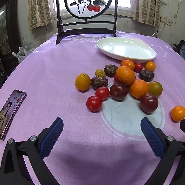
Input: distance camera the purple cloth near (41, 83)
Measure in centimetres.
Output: It's roughly 24.1 centimetres from the lens.
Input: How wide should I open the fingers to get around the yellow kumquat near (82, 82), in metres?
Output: Close to 0.038 metres.
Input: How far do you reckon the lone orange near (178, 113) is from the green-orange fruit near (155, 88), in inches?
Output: Roughly 3.3 inches in a straight line.
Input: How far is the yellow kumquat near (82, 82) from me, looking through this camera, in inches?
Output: Depth: 8.1 inches.
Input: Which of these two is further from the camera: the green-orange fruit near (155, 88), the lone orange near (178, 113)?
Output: The green-orange fruit is further away.
